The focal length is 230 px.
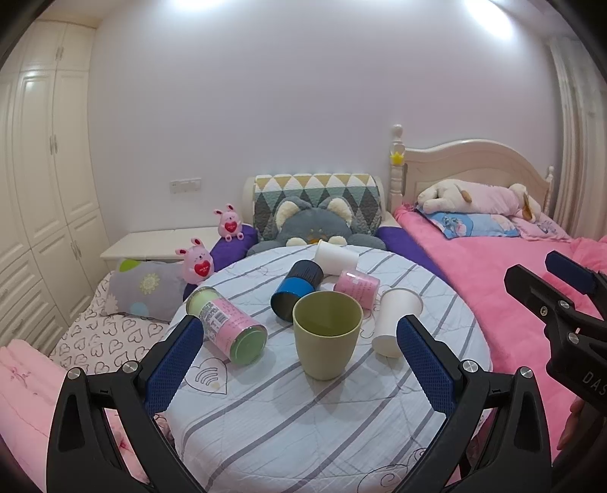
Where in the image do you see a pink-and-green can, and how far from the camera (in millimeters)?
(228, 330), 279 millimeters

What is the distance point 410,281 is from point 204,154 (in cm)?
128.6

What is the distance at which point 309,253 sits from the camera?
57.9 cm

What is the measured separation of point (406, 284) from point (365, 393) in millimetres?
267

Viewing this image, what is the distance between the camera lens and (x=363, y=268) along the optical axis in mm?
509

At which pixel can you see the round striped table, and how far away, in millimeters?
(304, 417), 220 millimeters

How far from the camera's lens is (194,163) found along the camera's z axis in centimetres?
126.3

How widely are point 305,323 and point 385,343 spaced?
0.113 metres

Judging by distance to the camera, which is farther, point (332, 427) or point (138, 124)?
point (138, 124)

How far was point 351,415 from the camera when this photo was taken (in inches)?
8.57

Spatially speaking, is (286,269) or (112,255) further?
(112,255)

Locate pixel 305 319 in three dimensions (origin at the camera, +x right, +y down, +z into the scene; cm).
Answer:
(1.0, 8.8, 28.2)

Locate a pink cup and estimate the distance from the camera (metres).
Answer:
(359, 286), 0.373 metres

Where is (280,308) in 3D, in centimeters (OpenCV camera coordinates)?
(-2.8, 9.7, 37.4)

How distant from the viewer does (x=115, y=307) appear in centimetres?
91.7

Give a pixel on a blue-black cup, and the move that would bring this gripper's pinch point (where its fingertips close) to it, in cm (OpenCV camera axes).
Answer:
(296, 290), offset (-0.2, 2.9, 22.6)

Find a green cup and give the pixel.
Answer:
[327,335]

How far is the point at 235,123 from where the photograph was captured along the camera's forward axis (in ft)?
3.775

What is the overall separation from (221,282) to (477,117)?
5.665 feet

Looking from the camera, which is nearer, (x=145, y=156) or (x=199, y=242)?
(x=199, y=242)

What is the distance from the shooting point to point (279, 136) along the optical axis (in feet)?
3.886

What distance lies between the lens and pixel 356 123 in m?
1.129
